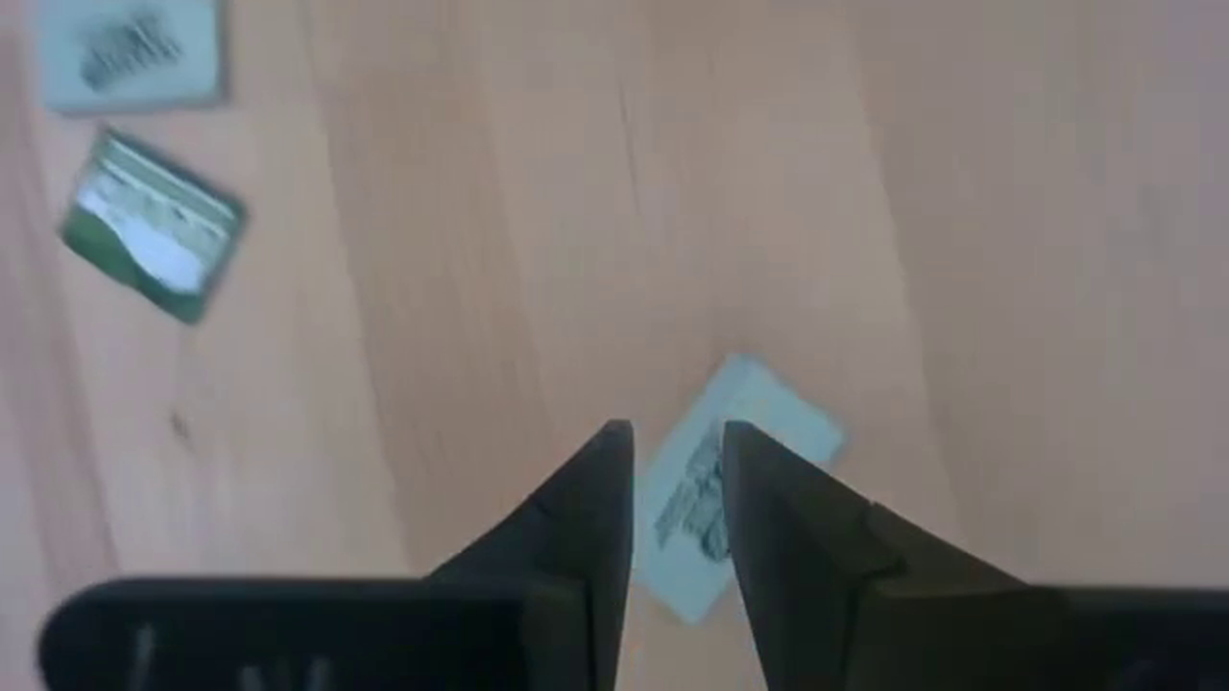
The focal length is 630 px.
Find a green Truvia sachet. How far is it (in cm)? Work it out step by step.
Pixel: (150, 221)
Edges: (117, 280), (182, 171)
Span in the image = √((182 − 117)² + (280 − 171)²) = 127 px
True span ≈ 3.8 cm
Depth = focal length × true span ÷ span in the image = 630 × 3.8 ÷ 127 = 18.9 cm
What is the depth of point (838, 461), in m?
0.154
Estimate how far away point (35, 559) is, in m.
0.193
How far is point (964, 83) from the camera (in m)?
0.148
